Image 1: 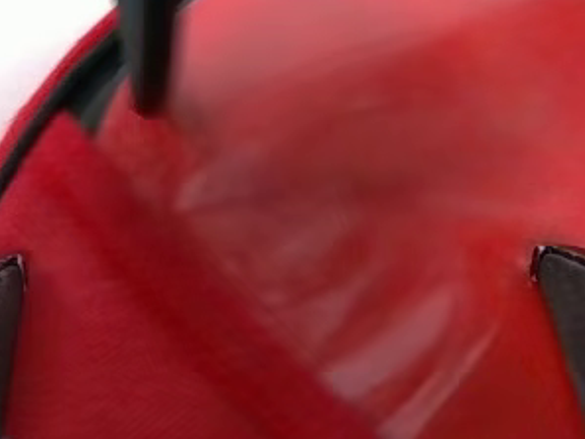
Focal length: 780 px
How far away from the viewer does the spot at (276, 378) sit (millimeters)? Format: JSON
{"result_mm": 97}
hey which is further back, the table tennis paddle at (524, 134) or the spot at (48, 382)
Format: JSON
{"result": "table tennis paddle at (524, 134)"}
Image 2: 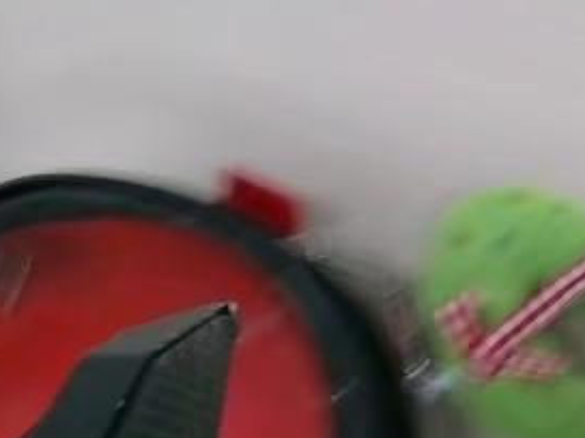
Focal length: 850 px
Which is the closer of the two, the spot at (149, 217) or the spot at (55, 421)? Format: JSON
{"result": "spot at (55, 421)"}
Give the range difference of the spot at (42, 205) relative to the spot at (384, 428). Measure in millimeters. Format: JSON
{"result_mm": 60}
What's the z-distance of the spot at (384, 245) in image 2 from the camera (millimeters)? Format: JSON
{"result_mm": 222}
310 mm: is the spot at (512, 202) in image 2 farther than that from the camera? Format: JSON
{"result": false}
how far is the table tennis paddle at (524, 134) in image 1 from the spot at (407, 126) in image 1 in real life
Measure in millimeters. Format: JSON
{"result_mm": 18}
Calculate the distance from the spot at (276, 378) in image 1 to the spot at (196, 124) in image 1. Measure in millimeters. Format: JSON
{"result_mm": 38}
